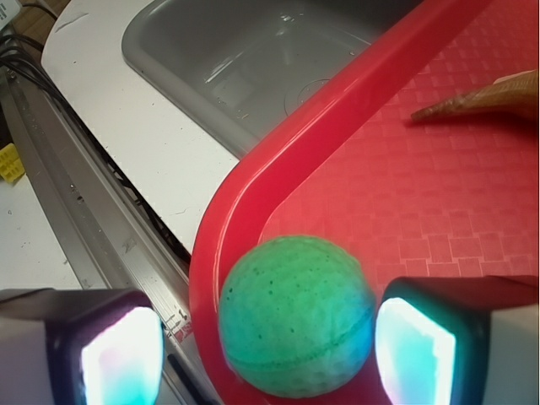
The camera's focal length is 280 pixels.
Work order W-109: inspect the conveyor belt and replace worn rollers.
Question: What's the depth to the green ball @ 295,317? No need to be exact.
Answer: Roughly 6 cm.

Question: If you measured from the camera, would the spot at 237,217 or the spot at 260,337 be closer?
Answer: The spot at 260,337.

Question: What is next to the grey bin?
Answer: A red tray is next to the grey bin.

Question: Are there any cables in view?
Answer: Yes, at the left.

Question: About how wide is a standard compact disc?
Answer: A standard compact disc is about 12 centimetres across.

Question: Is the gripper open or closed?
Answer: The gripper is open, with its two fingers apart.

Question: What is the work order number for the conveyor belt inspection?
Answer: W-109

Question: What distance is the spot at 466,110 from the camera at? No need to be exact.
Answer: Roughly 10 cm.

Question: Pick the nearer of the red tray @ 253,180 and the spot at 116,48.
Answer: The red tray @ 253,180.

